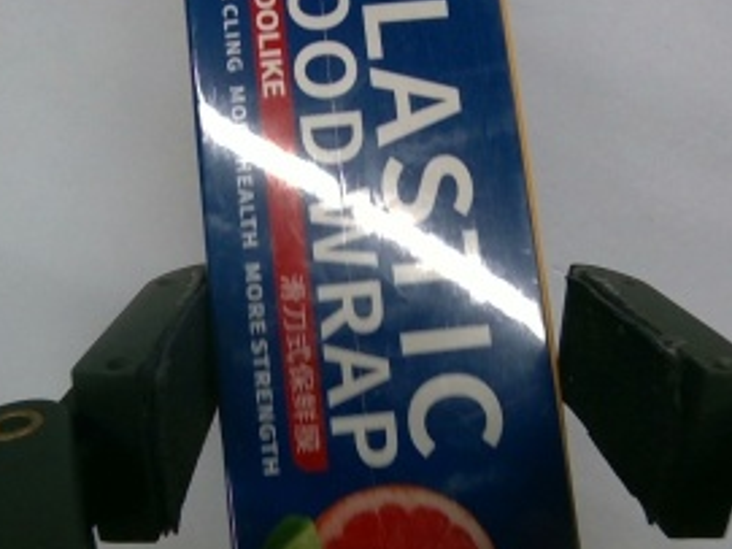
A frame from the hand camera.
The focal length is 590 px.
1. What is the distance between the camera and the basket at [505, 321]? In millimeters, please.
Not in the image
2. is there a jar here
No
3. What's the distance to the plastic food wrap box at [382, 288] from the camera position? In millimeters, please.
87
